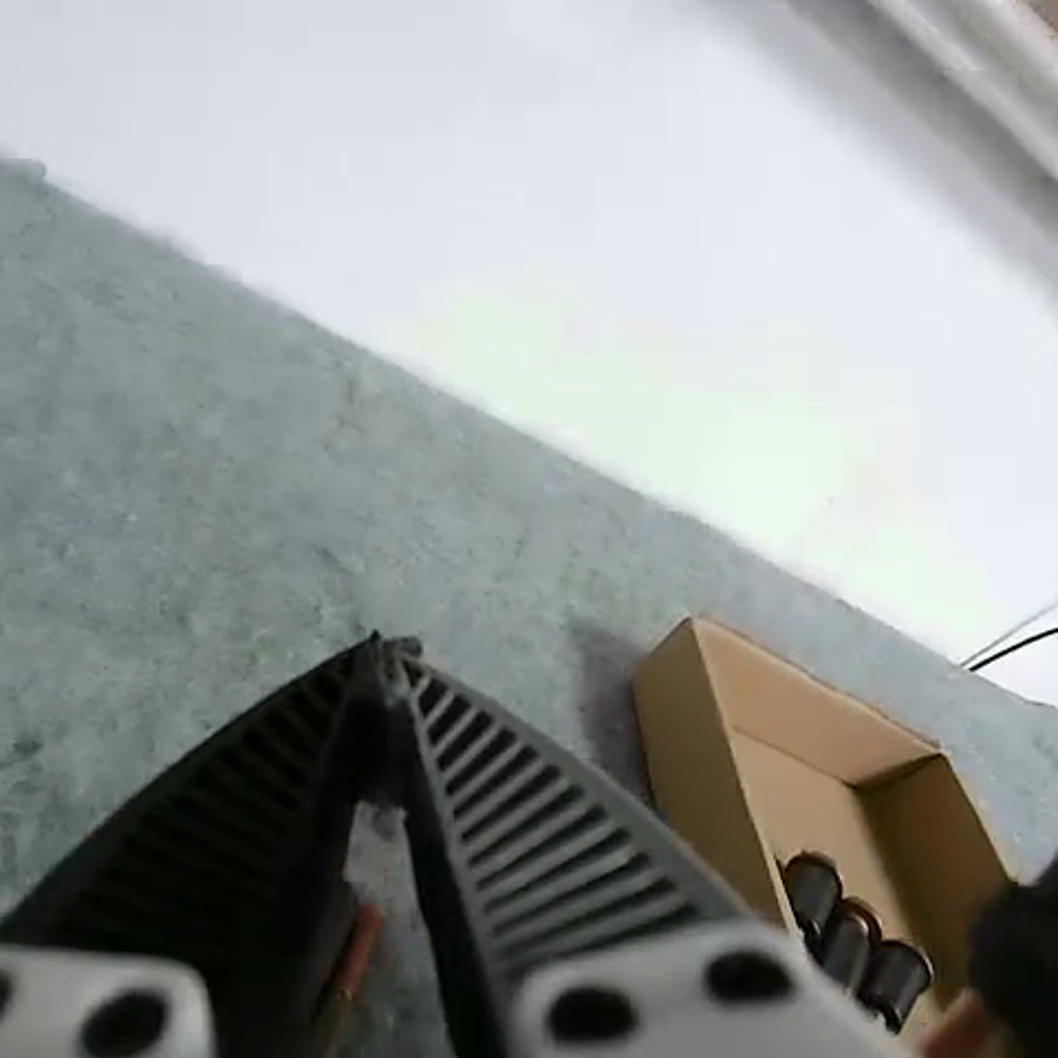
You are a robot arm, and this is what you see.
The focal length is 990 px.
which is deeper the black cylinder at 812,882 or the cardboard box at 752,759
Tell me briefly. The cardboard box, I'd say.
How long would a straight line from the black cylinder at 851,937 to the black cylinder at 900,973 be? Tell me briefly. Straight line: 20 mm.
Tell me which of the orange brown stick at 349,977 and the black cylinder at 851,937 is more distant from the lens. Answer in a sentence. The black cylinder is further away.
